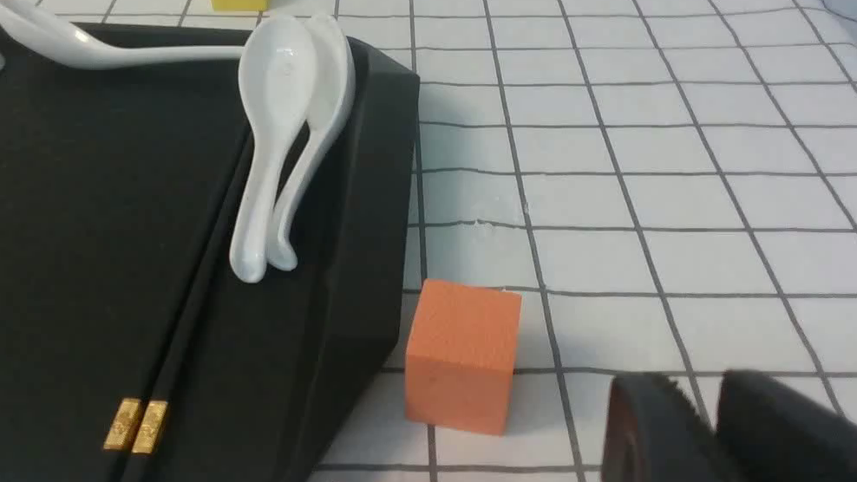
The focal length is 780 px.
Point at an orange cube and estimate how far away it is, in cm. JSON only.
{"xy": [461, 355], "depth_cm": 25.5}
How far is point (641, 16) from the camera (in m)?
0.503
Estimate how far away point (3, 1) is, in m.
0.423
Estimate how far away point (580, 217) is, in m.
0.364
